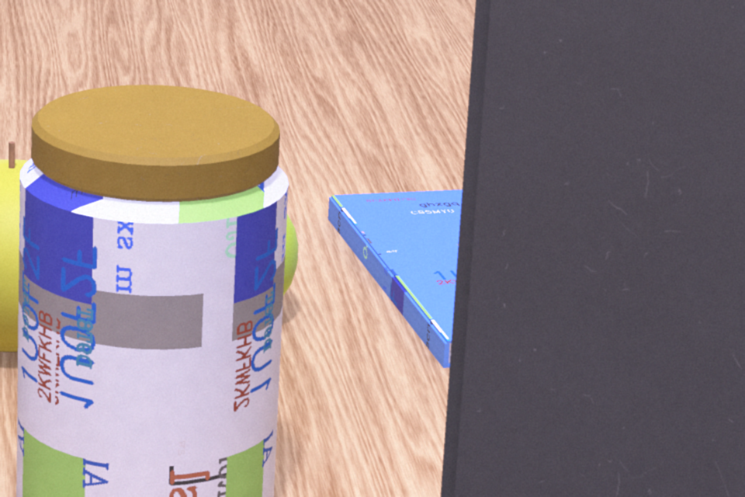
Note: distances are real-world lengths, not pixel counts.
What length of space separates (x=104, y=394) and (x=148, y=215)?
0.063 metres

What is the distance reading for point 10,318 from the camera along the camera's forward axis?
1029 millimetres

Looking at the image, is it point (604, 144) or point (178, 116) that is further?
point (178, 116)

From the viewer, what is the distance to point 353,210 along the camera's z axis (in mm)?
1204

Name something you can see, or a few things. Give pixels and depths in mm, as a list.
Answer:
- jar (150,296): 865 mm

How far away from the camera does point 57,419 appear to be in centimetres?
89.0

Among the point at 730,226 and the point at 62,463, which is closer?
the point at 730,226

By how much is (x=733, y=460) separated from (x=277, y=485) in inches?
16.12

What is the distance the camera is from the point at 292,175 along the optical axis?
1.280 metres

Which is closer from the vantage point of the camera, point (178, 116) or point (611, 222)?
point (611, 222)

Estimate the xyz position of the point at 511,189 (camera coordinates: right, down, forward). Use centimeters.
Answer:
(2.9, -1.2, 55.8)

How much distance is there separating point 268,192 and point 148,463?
96 millimetres

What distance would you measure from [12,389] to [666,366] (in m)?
0.504

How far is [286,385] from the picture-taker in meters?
1.047

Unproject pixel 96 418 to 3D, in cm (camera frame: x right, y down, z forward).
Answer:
(-8.9, 5.5, 88.2)

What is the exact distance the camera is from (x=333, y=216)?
121.7cm

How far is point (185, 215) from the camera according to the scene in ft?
2.820

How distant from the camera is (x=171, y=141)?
2.855ft
